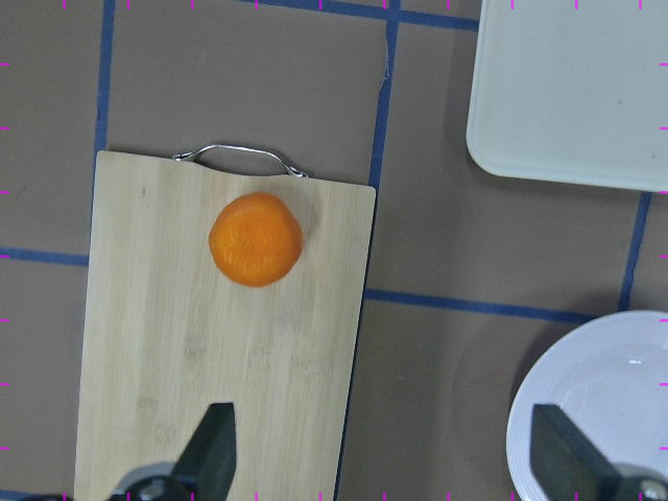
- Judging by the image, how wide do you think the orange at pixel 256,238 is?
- about 7.0 centimetres
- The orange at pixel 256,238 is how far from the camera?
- about 35.6 centimetres
